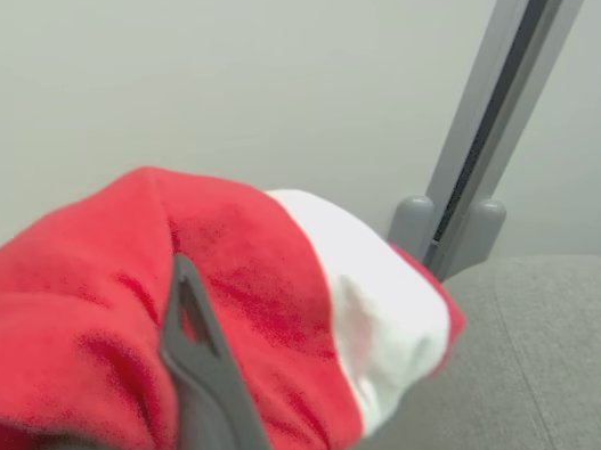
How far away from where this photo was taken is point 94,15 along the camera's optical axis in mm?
537

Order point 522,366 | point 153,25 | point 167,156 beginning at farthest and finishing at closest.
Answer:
point 167,156, point 153,25, point 522,366

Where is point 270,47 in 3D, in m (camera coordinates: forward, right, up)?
(0.577, -0.031, 0.180)

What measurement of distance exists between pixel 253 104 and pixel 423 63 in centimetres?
17.2

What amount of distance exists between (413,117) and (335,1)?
15.2 centimetres

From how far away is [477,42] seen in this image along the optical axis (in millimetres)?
598

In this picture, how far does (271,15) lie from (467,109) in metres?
0.23

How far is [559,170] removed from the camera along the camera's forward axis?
69.5 centimetres

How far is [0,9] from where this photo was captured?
1.705 ft

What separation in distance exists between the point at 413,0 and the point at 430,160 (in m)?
0.18

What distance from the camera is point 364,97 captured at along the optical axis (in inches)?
24.33

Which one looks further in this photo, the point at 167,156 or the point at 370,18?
the point at 167,156

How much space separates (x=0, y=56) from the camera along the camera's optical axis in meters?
0.55

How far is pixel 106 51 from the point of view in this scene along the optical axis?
558 millimetres

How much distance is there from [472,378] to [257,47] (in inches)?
14.70

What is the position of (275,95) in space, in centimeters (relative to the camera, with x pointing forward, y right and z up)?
(60.7, -2.8, 13.8)

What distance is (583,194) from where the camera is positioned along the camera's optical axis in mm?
714

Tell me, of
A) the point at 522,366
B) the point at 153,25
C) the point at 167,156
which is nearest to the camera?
the point at 522,366

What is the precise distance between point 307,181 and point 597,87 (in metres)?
0.30

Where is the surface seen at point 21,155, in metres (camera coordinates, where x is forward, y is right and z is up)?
(0.612, -0.329, 0.085)

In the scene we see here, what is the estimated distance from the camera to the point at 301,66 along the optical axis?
23.34 inches

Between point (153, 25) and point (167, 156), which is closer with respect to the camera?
point (153, 25)
